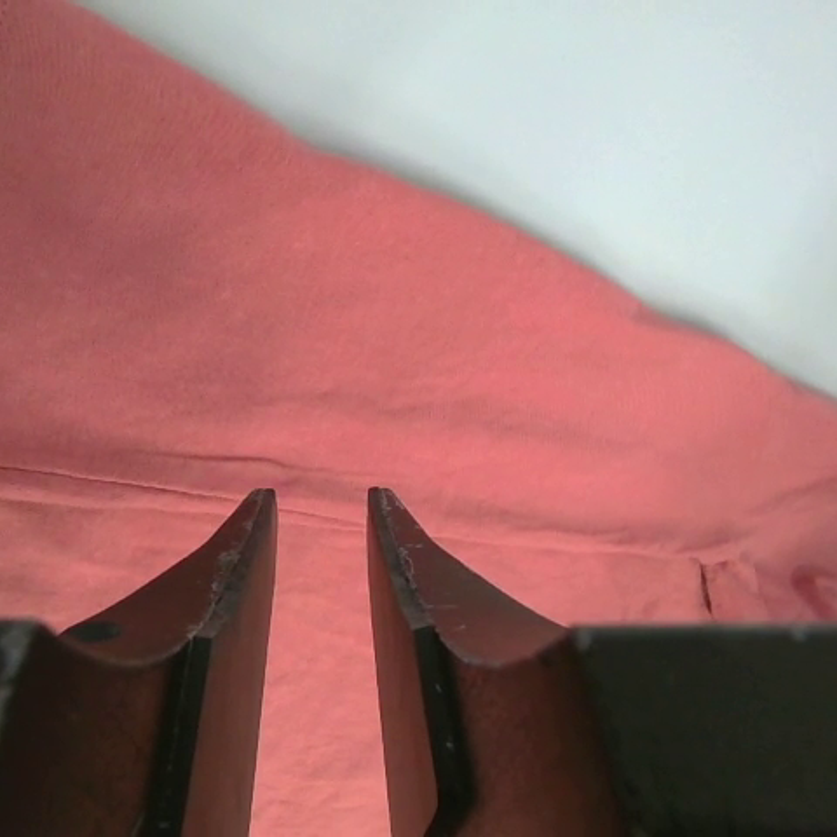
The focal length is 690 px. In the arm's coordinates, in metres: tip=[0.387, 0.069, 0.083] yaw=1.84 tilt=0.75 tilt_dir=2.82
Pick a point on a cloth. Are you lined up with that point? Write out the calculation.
Cloth: at (79, 306)
Spot straight below the gripper: (212, 410)
Error right in the picture: about -0.035 m
Error up in the picture: about 0.035 m
Picture right, in the arm's axes = (cos(yaw), sin(yaw)) = (cos(1.84), sin(1.84)) = (-0.266, 0.964)
Picture up, in the arm's axes = (-sin(yaw), cos(yaw)) = (-0.964, -0.266)
Move = error right * picture right + error up * picture up = -0.035 * (-0.266, 0.964) + 0.035 * (-0.964, -0.266) = (-0.024, -0.043) m
Goal = tip + move = (0.387, 0.069) + (-0.024, -0.043) = (0.363, 0.026) m
Distance to move = sqrt((-0.024)^2 + (-0.043)^2) = 0.049 m
Lined up (within 0.02 m)? 0.049 >= 0.02, so no
